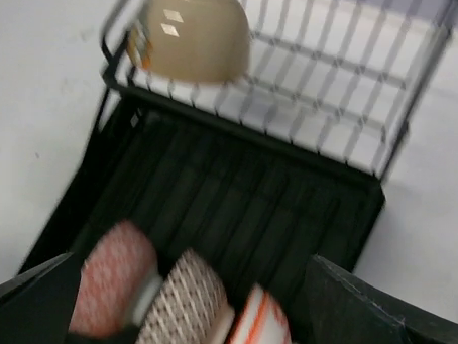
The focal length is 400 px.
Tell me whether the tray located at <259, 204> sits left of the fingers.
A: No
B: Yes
A
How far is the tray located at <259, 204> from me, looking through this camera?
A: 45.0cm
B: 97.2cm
A
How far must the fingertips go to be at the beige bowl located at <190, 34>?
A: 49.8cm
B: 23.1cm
B
